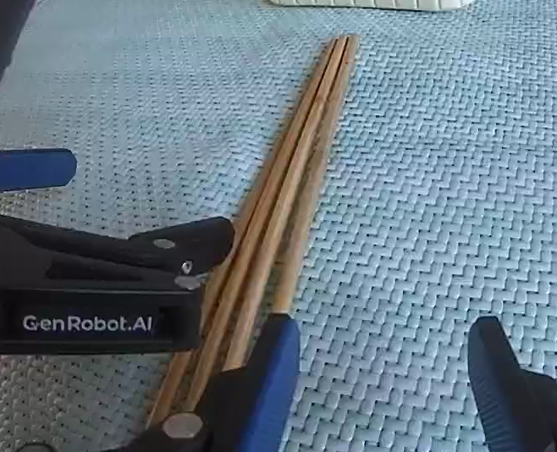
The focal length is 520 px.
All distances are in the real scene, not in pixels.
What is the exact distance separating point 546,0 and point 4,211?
36.7cm

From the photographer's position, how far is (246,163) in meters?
0.240

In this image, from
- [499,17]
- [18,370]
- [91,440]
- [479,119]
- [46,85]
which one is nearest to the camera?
[91,440]

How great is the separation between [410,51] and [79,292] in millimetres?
226

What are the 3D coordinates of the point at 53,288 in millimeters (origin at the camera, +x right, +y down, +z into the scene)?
(-55, 15, 118)

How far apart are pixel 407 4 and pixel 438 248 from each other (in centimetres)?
19.7

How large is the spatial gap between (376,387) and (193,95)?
20.8 cm

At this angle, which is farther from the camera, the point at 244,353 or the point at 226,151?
the point at 226,151

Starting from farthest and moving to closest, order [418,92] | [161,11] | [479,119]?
[161,11] > [418,92] > [479,119]

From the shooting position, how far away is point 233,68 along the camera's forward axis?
0.313m

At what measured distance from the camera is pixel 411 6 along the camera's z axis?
31.0 cm

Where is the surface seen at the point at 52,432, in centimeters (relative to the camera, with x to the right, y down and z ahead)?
(-8.7, 7.6, 17.1)

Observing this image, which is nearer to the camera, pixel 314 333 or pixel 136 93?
pixel 314 333

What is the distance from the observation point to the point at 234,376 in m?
0.096

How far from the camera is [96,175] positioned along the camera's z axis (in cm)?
27.0

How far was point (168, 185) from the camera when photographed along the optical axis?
0.245m

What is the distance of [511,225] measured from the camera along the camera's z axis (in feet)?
0.607

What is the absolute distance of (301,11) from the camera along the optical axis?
1.134 feet

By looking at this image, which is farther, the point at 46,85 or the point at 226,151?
the point at 46,85

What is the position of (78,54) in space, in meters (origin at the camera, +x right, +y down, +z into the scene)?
(-0.171, -0.136, 0.393)

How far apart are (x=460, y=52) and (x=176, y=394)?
22.3cm

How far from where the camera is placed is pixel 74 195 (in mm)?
264

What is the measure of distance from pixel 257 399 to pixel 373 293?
0.101 m
